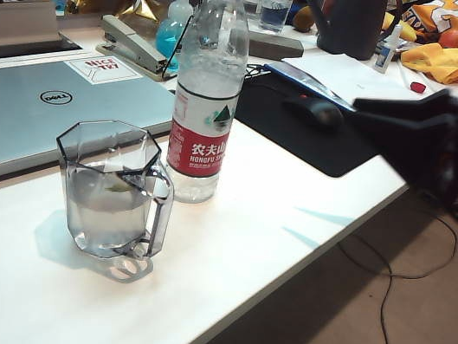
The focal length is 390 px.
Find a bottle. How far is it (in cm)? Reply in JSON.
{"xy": [215, 45], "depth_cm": 33.7}
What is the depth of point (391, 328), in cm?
130.4
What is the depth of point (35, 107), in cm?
49.9
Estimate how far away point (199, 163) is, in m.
0.407
